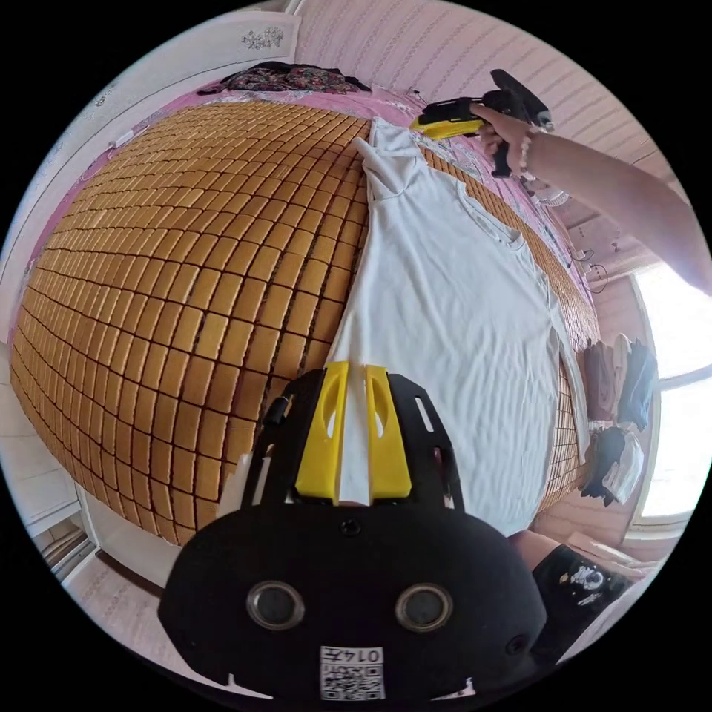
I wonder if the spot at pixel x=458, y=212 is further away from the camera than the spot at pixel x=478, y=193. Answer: No
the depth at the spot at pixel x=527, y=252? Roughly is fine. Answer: ~20 inches
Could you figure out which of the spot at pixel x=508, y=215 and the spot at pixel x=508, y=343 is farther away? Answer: The spot at pixel x=508, y=215
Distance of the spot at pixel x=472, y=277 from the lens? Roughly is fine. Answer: ~15 inches
